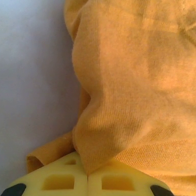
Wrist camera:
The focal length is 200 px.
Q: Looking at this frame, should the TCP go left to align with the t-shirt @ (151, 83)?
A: No
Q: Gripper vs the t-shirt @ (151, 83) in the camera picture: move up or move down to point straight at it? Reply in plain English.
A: Up.
